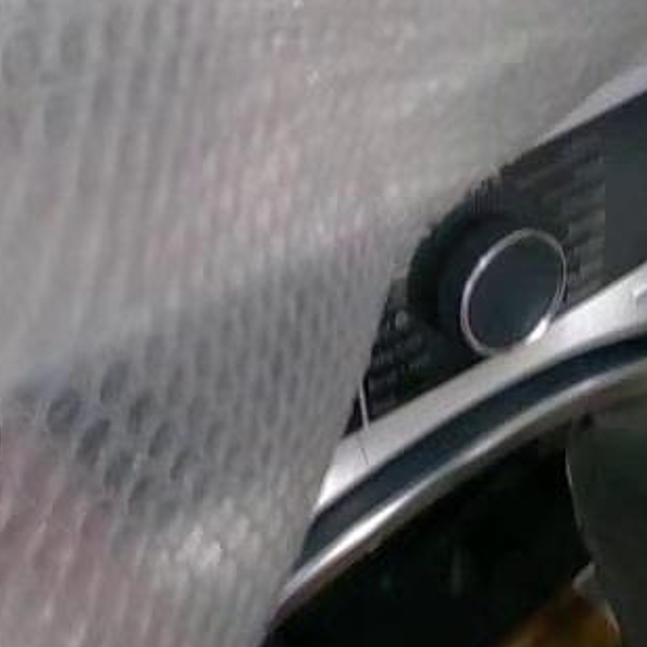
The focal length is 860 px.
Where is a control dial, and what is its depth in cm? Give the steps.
Position in the image: (488, 281)
Opposite edges: (454, 333), (525, 224)
Size in the image = √((525 - 454)² + (333 - 224)²) = 130 px
Real size ≈ 4.8 cm
Depth = focal length · real size / size in the image = 860 · 4.8 / 130 = 31.8 cm
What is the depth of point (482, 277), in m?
0.315
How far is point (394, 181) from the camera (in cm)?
23.5
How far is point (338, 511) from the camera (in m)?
0.359
